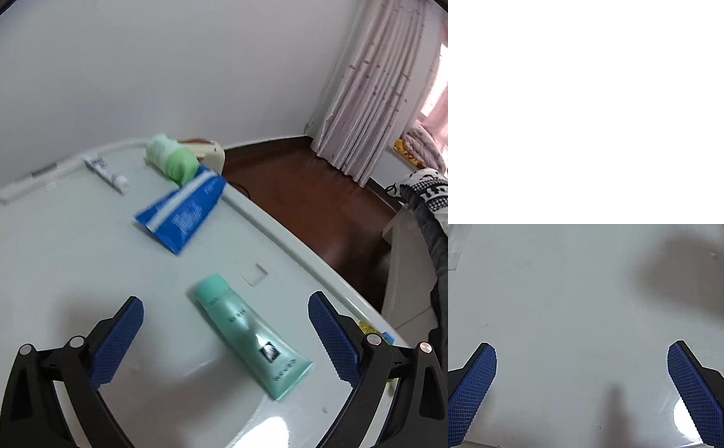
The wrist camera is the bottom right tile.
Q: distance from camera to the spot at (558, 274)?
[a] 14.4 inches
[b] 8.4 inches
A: b
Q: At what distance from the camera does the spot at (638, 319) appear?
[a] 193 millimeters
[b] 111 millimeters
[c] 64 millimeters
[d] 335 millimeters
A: a
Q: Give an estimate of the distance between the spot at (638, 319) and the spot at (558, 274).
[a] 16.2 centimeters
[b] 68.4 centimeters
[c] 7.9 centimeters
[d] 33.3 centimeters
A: c
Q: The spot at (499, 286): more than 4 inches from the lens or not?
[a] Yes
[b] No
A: a
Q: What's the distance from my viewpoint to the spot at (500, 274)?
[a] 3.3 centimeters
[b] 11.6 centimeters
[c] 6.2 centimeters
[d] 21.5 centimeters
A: d
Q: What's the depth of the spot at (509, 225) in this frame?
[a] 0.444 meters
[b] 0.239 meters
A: b
